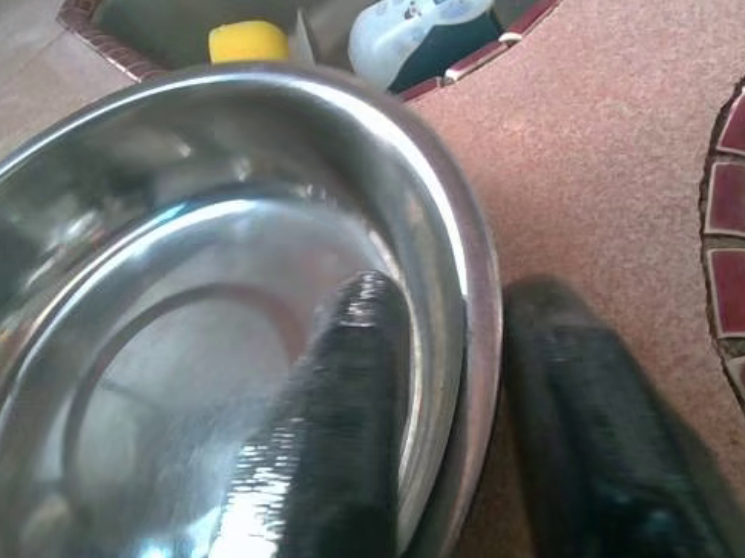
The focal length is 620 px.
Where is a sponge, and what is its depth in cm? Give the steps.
Position in the image: (249, 39)
Endpoints: (208, 42), (287, 39)
Apparent span = √((287 − 208)² + (42 − 39)²) = 79 px
True span ≈ 5.0 cm
Distance = focal length × true span ÷ apparent span = 620 × 5.0 ÷ 79 = 39.2 cm
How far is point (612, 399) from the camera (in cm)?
7.2
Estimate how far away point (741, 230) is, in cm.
10.7
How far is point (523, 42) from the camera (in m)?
0.164
